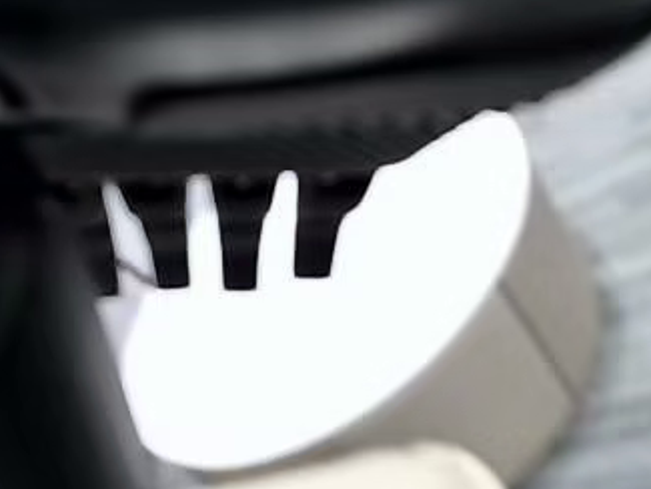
[INFO] distance camera to the surface at 607,397: 0.852 m.
[INFO] depth to the surface at 587,425: 0.843 m.
[INFO] the surface at 253,169 vs the surface at 447,15 farther: The surface at 253,169.
[INFO] depth at the surface at 189,41: 0.051 m.
[INFO] the surface at 643,245 minus the surface at 45,263 depth: 0.899 m.
[INFO] straight-line distance the surface at 45,263 to the surface at 587,425: 0.893 m.
